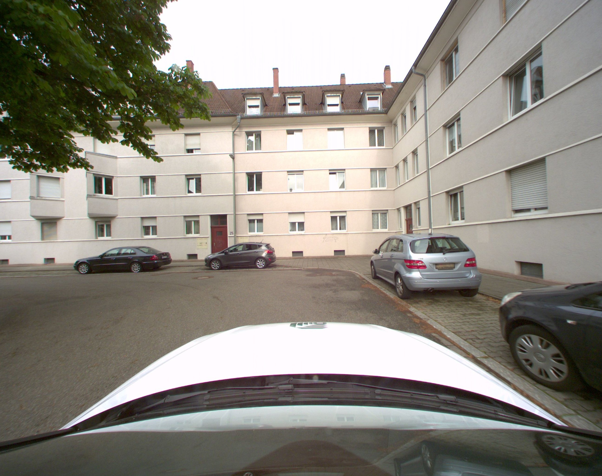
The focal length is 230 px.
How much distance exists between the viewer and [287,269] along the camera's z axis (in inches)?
452

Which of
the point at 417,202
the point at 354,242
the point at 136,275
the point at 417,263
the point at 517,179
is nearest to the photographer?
the point at 417,263

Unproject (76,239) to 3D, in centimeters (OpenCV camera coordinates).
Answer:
(-1685, 25, 1660)

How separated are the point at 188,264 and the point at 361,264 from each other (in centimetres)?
1111

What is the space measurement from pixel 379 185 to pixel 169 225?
1565 cm

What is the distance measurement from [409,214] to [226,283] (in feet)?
40.5

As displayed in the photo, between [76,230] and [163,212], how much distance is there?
6642mm

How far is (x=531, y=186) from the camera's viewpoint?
21.2ft

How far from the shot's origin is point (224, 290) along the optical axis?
22.5ft

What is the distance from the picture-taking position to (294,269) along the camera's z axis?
11484 millimetres

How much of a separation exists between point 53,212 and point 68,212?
2.57 feet

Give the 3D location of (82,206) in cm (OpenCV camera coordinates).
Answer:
(-1644, -223, 1664)

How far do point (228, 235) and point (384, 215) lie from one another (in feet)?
37.8

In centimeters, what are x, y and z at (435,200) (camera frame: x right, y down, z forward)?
(639, -176, 1107)

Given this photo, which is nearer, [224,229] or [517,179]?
[517,179]

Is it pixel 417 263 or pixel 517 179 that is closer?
pixel 417 263

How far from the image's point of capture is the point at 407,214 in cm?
1503

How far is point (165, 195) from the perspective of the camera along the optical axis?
54.2 ft

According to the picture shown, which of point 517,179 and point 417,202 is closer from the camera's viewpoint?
point 517,179

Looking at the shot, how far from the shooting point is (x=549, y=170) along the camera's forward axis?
5810mm

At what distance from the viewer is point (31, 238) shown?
16640mm

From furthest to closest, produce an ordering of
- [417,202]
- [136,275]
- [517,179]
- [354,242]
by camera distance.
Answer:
1. [354,242]
2. [417,202]
3. [136,275]
4. [517,179]

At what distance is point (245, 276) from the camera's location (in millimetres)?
9597
